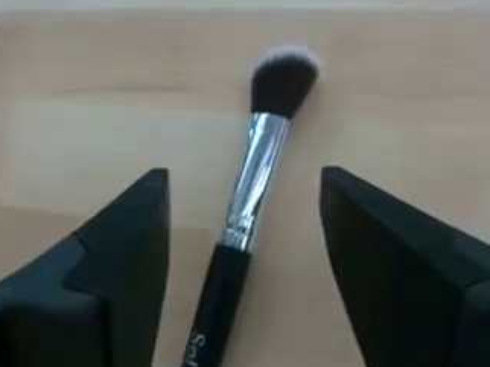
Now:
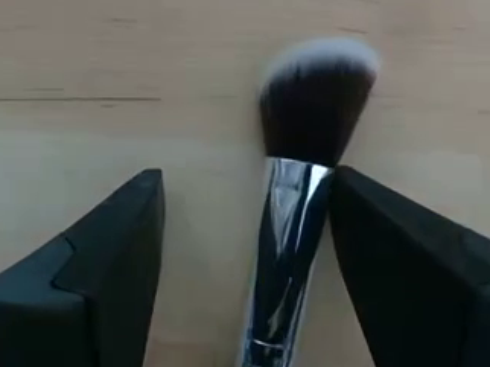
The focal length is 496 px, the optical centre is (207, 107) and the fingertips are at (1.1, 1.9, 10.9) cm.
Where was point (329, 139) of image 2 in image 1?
[287, 102]
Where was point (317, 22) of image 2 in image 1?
[286, 41]
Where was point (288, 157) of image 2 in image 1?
[260, 111]
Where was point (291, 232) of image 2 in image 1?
[259, 152]
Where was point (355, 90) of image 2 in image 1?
[304, 75]
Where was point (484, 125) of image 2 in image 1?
[402, 103]
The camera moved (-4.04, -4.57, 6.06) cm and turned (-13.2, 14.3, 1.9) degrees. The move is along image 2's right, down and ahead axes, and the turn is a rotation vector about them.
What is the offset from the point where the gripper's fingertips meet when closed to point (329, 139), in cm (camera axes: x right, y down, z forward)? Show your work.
In image 1: (287, 102)
Lens distortion: small
With the camera's turn undone = (287, 102) rotated by (13.2, -14.3, -1.9) degrees = (160, -15)
Shift in x = 160 - 329 = -169 px
Pixels from centre = 160 - 207 = -47 px
Depth = (focal length * move right - pixels from centre * move ahead) / shift = (496 * (-4.04) - (-47) * 6.06) / (-169) = (-2003.84 - (-284.82)) / (-169) = -1719.02 / (-169) = 10.2 cm
Right of the camera = (x - centre x) * depth / focal length = (329 - 207) * 10.2 / 496 = 2.5 cm
Down from the camera = (y - centre y) * depth / focal length = (139 - 107) * 10.2 / 496 = 0.7 cm
From the fingertips = (right, down, depth) - fingertips = (2.5, 0.7, 10.2) - (1.1, 1.9, 10.9) = (1.4, -1.2, -0.7) cm
Between the fingers? maybe
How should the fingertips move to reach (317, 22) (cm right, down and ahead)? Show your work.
In image 1: (286, 41)
Lens distortion: small
With the camera's turn undone = (286, 41) rotated by (13.2, -14.3, -1.9) degrees = (158, -81)
Shift in x = 158 - 317 = -159 px
Pixels from centre = 158 - 207 = -49 px
Depth = (focal length * move right - pixels from centre * move ahead) / shift = (496 * (-4.04) - (-49) * 6.06) / (-159) = (-2003.84 - (-296.94)) / (-159) = -1706.9 / (-159) = 10.7 cm
Right of the camera = (x - centre x) * depth / focal length = (317 - 207) * 10.7 / 496 = 2.4 cm
Down from the camera = (y - centre y) * depth / focal length = (22 - 107) * 10.7 / 496 = -1.8 cm
From the fingertips = (right, down, depth) - fingertips = (2.4, -1.8, 10.7) - (1.1, 1.9, 10.9) = (1.3, -3.7, -0.2) cm
Between the fingers? no
